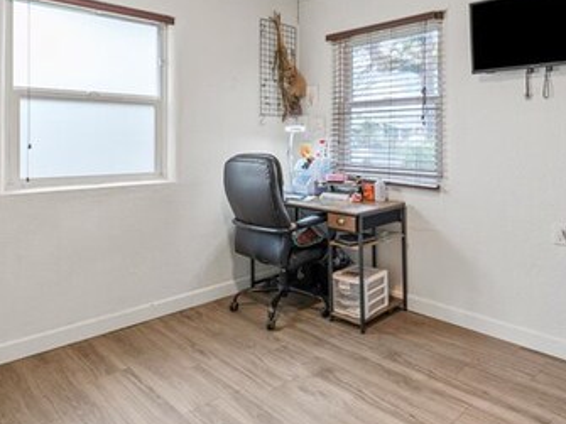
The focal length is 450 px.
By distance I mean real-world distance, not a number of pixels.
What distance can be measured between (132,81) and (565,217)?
2.78m

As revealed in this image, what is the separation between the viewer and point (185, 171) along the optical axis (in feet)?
10.6

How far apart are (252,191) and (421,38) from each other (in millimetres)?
1585

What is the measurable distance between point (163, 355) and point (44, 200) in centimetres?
112

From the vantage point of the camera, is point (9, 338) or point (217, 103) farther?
point (217, 103)

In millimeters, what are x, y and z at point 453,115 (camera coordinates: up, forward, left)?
(649, 2876, -1129)

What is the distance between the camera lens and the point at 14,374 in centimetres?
254

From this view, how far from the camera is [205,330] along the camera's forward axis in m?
3.02

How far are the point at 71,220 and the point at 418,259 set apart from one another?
228 cm

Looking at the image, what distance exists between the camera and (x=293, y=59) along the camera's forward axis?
3.78m

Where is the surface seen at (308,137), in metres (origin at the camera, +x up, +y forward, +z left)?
(0.66, 3.83, -0.22)

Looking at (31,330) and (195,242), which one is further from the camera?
(195,242)

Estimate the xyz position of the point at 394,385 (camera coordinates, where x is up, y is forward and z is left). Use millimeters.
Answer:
(-841, 2364, -559)

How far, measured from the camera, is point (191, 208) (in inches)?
131

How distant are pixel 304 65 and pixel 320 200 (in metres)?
1.28

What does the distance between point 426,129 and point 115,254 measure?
2229 millimetres

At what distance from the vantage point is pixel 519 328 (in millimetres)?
2743

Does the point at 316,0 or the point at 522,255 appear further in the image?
the point at 316,0

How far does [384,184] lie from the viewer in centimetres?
324

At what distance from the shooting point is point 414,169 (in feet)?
10.3

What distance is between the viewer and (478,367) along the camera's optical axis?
2.52m
